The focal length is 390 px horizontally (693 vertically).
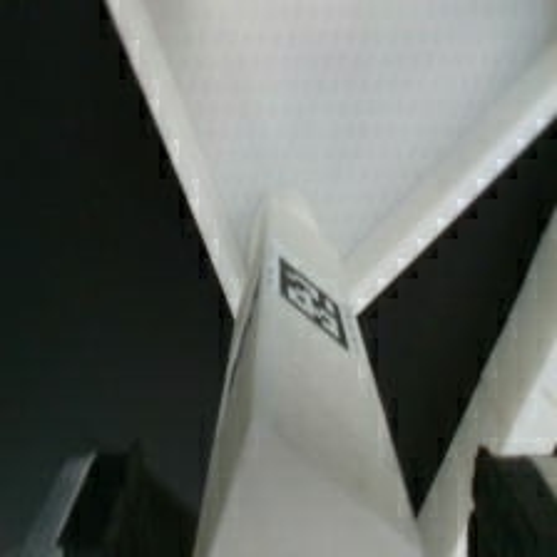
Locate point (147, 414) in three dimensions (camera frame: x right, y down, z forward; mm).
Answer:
(-71, 41, 207)

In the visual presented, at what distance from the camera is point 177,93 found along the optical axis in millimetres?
178

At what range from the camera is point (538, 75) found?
0.180m

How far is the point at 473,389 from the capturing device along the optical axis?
0.690ft

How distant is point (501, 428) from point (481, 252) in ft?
0.162

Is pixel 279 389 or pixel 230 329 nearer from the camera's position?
pixel 279 389

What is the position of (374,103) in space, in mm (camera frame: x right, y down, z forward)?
(43, -45, 183)

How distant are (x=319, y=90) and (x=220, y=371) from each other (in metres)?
0.094

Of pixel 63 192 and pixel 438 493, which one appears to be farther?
pixel 438 493

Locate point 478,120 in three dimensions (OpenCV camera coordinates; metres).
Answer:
(0.092, -0.041, 0.185)

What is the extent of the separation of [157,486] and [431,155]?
17.1 cm

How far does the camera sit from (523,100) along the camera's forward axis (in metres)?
0.178

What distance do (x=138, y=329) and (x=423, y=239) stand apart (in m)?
0.139

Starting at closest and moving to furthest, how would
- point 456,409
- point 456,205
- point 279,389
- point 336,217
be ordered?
1. point 279,389
2. point 456,205
3. point 336,217
4. point 456,409

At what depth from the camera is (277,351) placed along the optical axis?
0.229 feet

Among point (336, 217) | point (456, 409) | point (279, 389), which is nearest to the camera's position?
point (279, 389)

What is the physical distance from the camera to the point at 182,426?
209mm

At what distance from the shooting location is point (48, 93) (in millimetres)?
177

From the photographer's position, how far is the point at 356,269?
18.0 cm

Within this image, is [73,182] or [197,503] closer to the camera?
[73,182]

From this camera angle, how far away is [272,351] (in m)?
0.069

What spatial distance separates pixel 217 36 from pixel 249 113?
0.077ft

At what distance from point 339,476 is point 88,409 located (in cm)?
17.9
